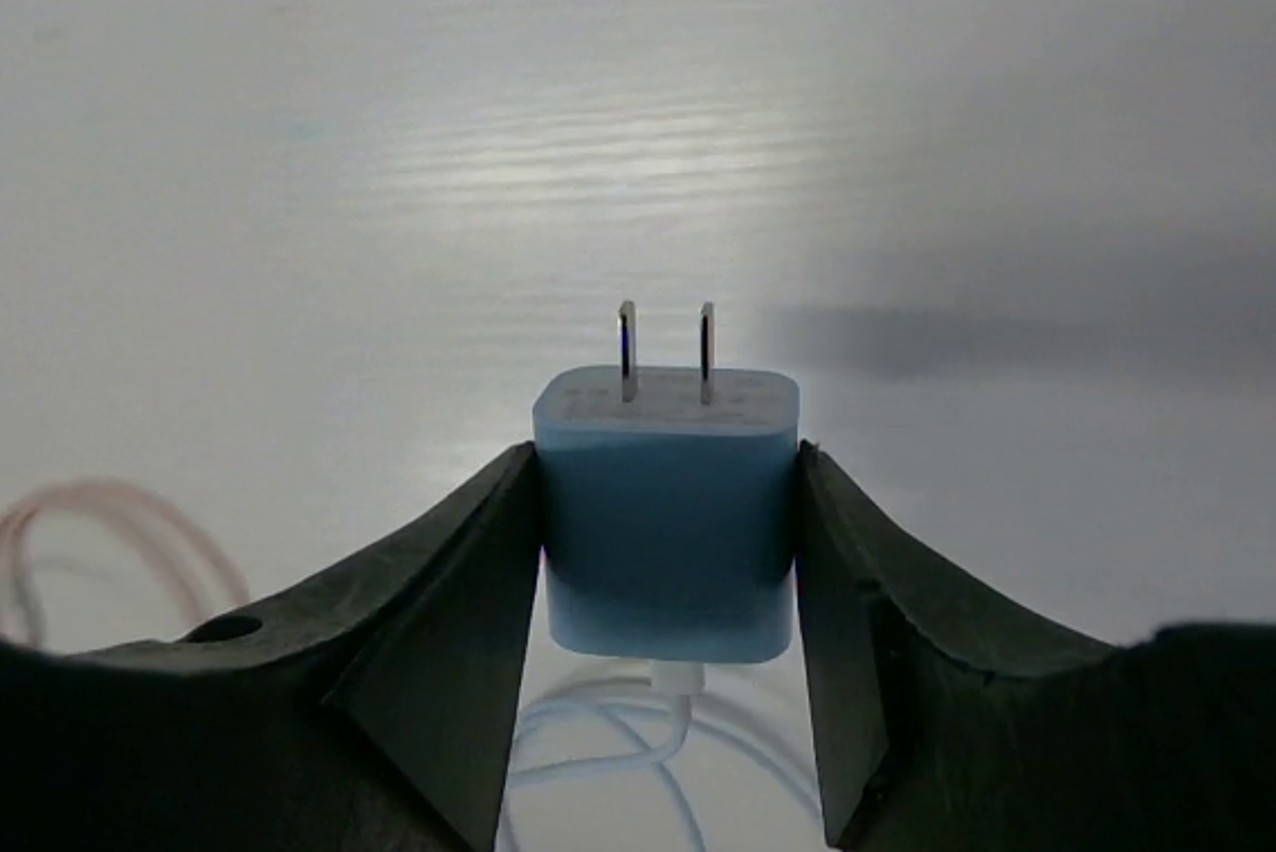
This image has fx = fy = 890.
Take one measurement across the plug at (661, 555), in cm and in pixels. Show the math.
Actual span ≈ 4.9 cm
Endpoints: (659, 658), (667, 366)
Apparent span = √((667 − 659)² + (658 − 366)²) = 292 px
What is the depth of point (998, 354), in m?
0.19
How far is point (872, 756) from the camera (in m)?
0.08
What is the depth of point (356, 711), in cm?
6.9
